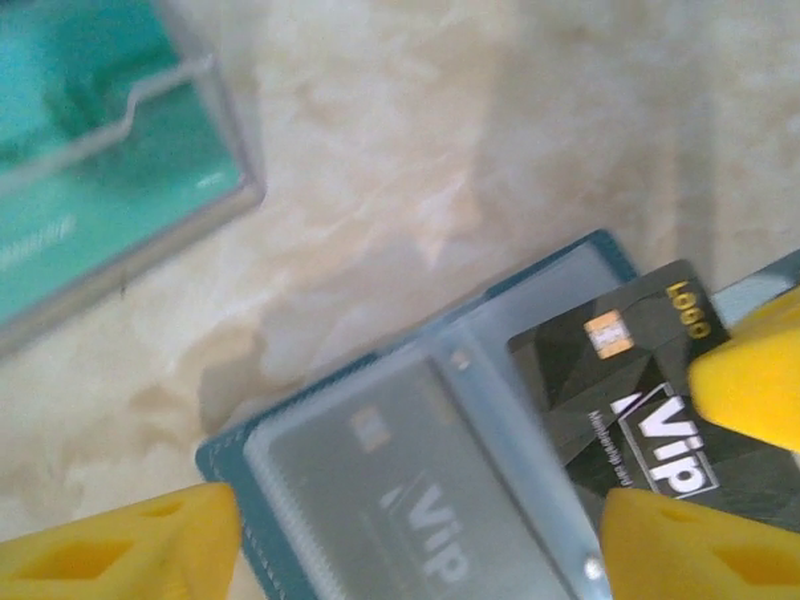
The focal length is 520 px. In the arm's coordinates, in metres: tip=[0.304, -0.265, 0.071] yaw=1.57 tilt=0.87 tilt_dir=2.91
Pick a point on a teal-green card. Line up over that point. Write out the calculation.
Teal-green card: pixel (93, 159)
Where the gripper would land: (371, 520)
Offset right in the picture ~ -0.080 m
Offset up in the picture ~ 0.085 m
Picture right, in the arm's axes = (cos(yaw), sin(yaw)) = (cos(1.57), sin(1.57)) = (0.001, 1.000)
Picture up, in the arm's axes = (-sin(yaw), cos(yaw)) = (-1.000, 0.001)
Move = offset right * picture right + offset up * picture up = -0.080 * (0.001, 1.000) + 0.085 * (-1.000, 0.001) = (-0.085, -0.080) m
Target = tip + move = (0.304, -0.265) + (-0.085, -0.080) = (0.219, -0.345) m
Length of the move = sqrt((-0.085)**2 + (-0.080)**2) = 0.117 m
Lined up before moving (within 0.02 m)? 0.117 >= 0.02, so no
